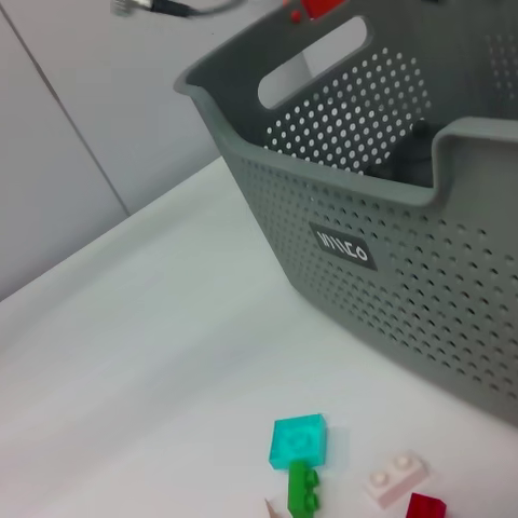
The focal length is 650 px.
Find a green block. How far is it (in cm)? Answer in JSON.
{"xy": [302, 491], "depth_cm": 36.1}
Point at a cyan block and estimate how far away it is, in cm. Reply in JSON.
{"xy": [299, 442], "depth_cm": 39.8}
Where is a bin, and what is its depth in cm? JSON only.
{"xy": [408, 248], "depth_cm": 31.3}
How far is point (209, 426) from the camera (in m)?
0.46
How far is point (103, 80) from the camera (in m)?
0.81
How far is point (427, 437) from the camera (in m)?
0.37
